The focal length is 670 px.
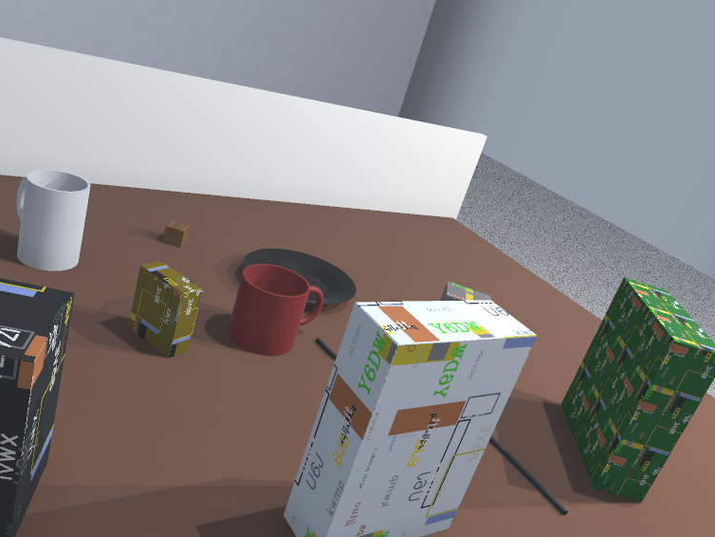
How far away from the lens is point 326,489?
0.538 m

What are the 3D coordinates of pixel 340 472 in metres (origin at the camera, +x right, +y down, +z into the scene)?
(-0.013, 0.158, 0.523)

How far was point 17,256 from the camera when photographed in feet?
2.801

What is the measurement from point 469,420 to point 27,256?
590 mm

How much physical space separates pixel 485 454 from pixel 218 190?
2.445 ft

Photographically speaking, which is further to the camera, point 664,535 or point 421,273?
point 421,273

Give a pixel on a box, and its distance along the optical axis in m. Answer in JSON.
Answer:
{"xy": [164, 308], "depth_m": 0.744}

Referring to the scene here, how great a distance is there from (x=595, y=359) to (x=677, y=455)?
0.600 ft

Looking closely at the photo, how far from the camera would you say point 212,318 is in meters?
0.862

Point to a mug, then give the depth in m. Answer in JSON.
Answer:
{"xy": [268, 312], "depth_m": 0.795}

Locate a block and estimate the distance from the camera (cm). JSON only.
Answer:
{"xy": [175, 233], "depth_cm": 101.4}

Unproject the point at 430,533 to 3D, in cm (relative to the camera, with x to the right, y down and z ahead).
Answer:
(6.7, 24.5, 62.5)

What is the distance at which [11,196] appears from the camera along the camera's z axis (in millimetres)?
1008

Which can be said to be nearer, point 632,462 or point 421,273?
point 632,462

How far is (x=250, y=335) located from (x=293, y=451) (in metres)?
0.180

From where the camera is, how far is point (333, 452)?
532 millimetres

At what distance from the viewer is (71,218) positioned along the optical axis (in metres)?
0.833

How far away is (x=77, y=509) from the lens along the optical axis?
534 millimetres

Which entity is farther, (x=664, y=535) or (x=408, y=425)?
(x=664, y=535)

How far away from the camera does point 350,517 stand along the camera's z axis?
542 mm
